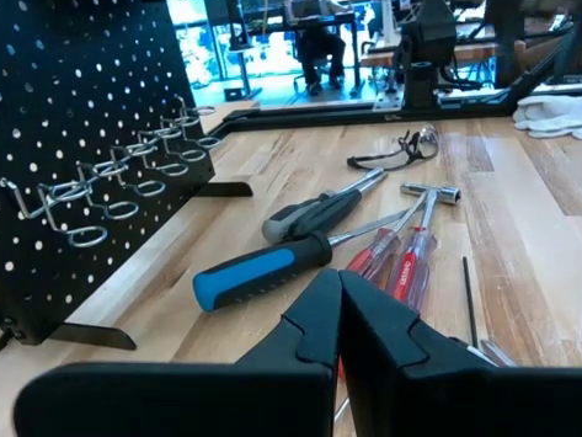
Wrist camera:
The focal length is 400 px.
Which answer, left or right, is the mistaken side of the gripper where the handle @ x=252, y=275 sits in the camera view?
right

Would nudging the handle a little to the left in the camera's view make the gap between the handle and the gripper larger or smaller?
larger

